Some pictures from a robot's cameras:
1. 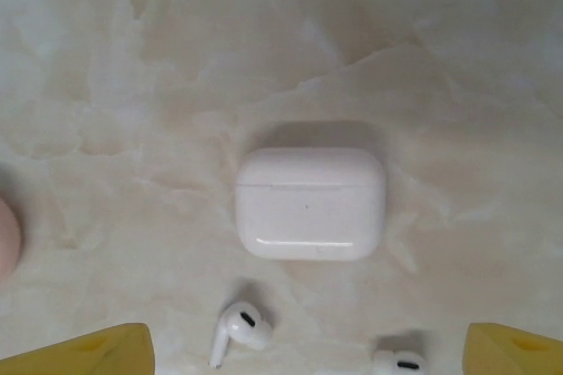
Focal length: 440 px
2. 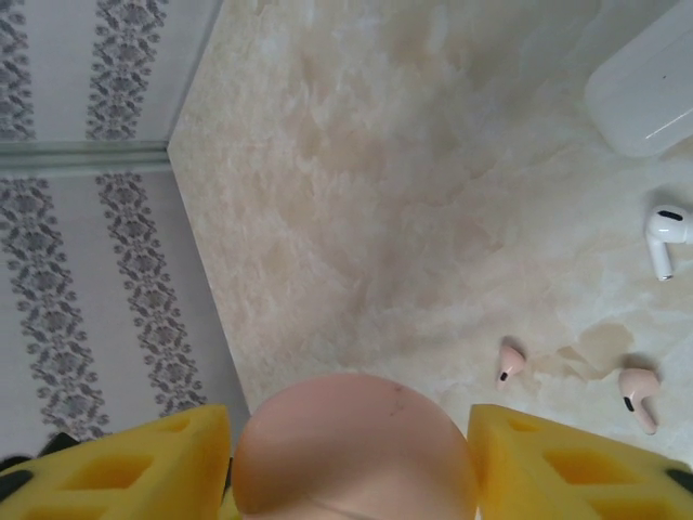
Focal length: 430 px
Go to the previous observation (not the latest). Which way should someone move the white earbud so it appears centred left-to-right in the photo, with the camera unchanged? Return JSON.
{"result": "left"}
